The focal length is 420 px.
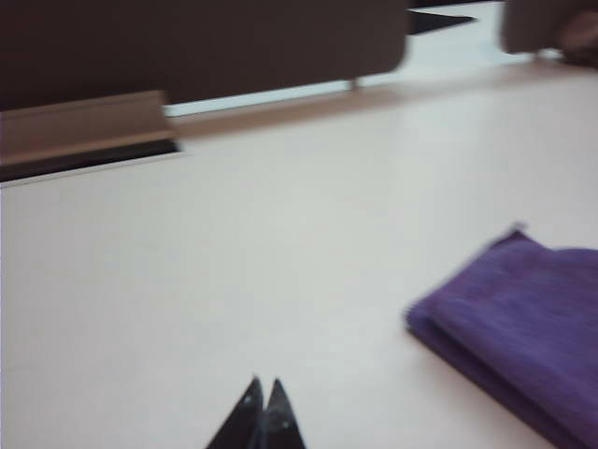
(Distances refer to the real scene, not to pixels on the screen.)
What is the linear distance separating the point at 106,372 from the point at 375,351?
0.169 metres

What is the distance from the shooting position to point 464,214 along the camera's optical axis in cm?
39.9

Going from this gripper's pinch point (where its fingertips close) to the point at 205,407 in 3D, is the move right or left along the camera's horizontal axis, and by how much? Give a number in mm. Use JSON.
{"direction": "left", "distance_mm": 49}

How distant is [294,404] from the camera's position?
242mm

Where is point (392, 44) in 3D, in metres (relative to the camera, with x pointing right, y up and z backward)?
(0.144, 0.303, -0.712)

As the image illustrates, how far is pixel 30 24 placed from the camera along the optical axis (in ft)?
1.695

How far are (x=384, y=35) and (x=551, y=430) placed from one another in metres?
0.636

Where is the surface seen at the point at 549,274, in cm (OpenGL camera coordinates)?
(16.9, -3.4, -29.8)

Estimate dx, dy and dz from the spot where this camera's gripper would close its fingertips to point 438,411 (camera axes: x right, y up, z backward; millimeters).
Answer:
(82, -64, -140)

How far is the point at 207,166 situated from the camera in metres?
0.512

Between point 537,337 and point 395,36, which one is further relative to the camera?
point 395,36

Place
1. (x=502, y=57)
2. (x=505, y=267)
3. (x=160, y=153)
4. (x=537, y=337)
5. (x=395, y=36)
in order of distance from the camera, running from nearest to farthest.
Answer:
1. (x=537, y=337)
2. (x=505, y=267)
3. (x=160, y=153)
4. (x=395, y=36)
5. (x=502, y=57)

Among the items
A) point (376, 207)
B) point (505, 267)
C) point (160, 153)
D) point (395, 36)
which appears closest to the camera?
point (505, 267)

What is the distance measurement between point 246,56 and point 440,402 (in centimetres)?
55.5

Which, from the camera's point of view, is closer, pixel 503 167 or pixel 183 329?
pixel 183 329

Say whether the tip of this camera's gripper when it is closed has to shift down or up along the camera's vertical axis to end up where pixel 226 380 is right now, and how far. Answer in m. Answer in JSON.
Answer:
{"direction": "down", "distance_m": 0.056}

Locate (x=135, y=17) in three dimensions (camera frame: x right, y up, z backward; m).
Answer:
(-0.224, 0.271, -0.555)

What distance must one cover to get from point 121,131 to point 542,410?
1.902 ft

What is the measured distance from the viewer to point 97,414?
242 millimetres

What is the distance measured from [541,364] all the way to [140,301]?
26.5 cm

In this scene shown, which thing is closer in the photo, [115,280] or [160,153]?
[115,280]

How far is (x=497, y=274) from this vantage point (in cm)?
30.1

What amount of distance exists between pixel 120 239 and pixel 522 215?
14.59 inches

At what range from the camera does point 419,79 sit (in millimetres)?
778

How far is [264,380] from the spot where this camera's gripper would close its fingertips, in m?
0.172

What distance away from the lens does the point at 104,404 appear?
24.8 centimetres

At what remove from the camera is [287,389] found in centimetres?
25.1
